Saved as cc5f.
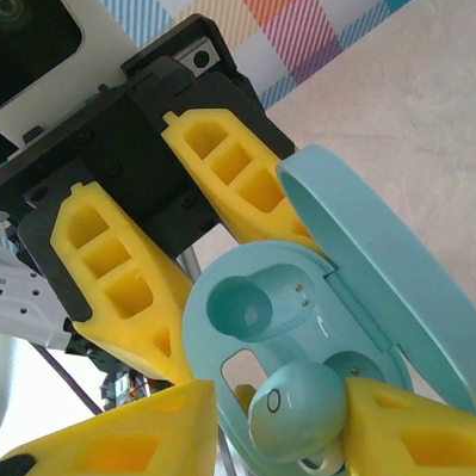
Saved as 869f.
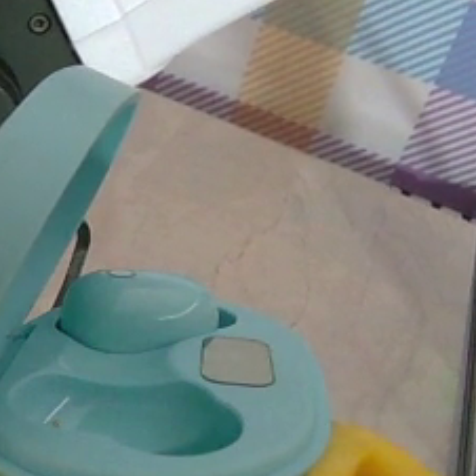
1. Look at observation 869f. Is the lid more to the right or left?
left
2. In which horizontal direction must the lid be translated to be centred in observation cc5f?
left
